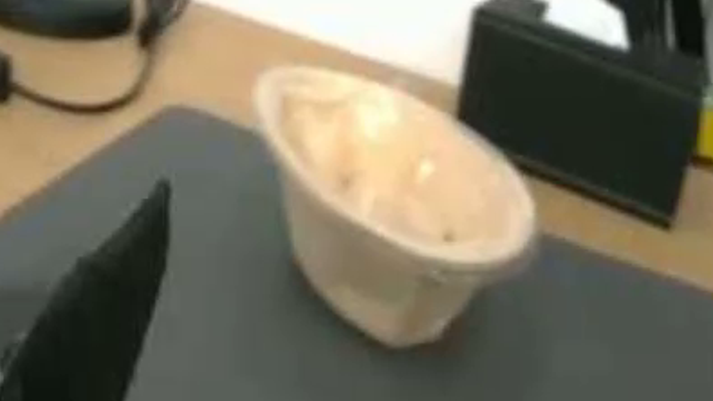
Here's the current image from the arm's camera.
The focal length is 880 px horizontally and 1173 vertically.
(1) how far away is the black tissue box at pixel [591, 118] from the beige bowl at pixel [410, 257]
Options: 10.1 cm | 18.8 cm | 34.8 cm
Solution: 34.8 cm
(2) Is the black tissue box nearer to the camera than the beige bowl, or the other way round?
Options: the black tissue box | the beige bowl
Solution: the beige bowl
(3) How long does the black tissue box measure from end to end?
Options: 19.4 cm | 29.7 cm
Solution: 19.4 cm
